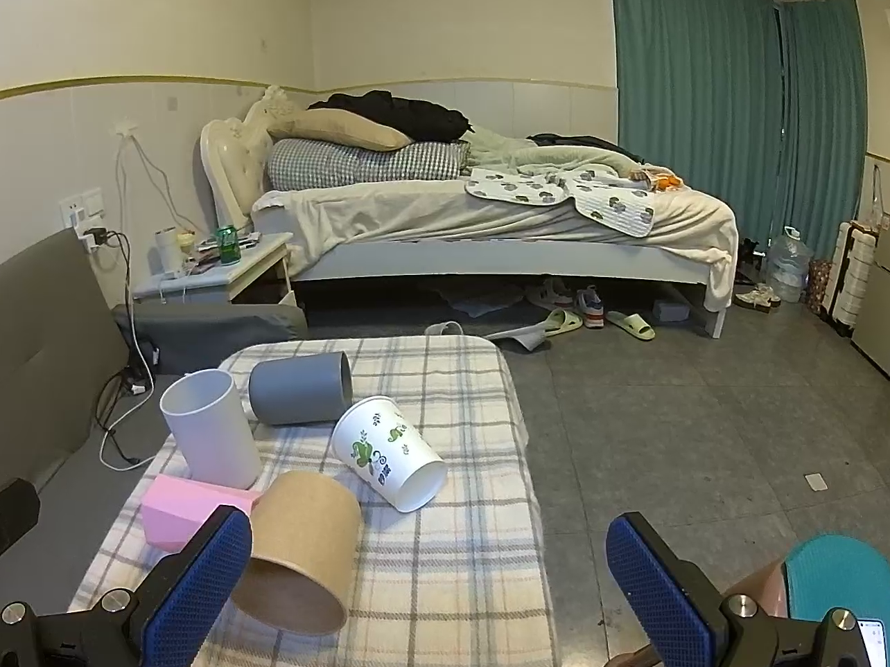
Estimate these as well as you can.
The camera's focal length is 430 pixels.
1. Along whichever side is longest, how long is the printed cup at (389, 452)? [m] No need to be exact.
Roughly 0.10 m.
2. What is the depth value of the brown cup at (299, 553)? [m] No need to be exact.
Roughly 0.22 m.
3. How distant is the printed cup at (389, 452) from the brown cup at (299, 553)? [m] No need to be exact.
Roughly 0.12 m.
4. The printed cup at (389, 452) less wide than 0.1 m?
Yes.
